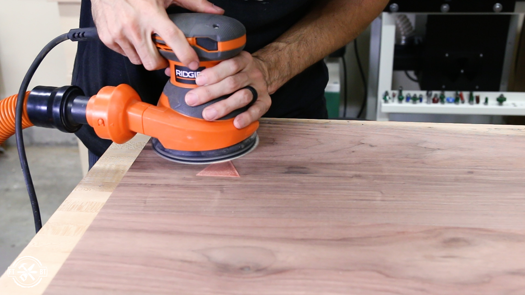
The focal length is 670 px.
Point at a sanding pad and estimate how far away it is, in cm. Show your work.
Pixel: (207, 154)
Edge pixels: (157, 154), (256, 147)
Size in the image = √((256 - 157)² + (154 - 147)²) = 99 px
True size ≈ 12.0 cm
Distance = focal length · true size / size in the image = 670 · 12.0 / 99 = 81.2 cm
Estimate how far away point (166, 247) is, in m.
0.654
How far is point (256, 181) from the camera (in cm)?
76.2
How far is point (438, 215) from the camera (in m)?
0.701
